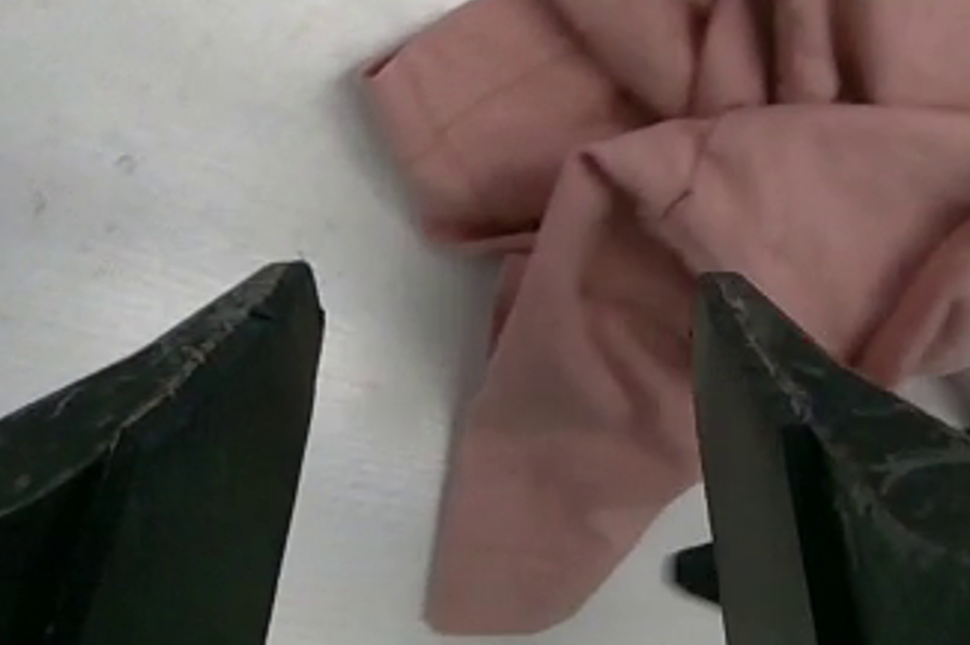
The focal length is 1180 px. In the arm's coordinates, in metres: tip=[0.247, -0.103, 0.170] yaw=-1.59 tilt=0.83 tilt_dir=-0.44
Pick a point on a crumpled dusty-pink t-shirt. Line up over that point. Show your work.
Crumpled dusty-pink t-shirt: at (804, 97)
Spot straight below the gripper: (263, 141)
Offset right in the image: about 0.135 m
Offset up in the image: about 0.011 m
Image right, in the arm's axes = (cos(yaw), sin(yaw)) = (cos(-1.59), sin(-1.59)) = (-0.019, -1.000)
Image up, in the arm's axes = (-sin(yaw), cos(yaw)) = (1.000, -0.019)
Move = offset right * image right + offset up * image up = 0.135 * (-0.019, -1.000) + 0.011 * (1.000, -0.019) = (0.008, -0.135) m
Target = tip + move = (0.247, -0.103) + (0.008, -0.135) = (0.255, -0.238) m
Length of the move = sqrt(0.008^2 + (-0.135)^2) = 0.135 m
Lined up before the move (within 0.02 m)? 0.135 >= 0.02, so no
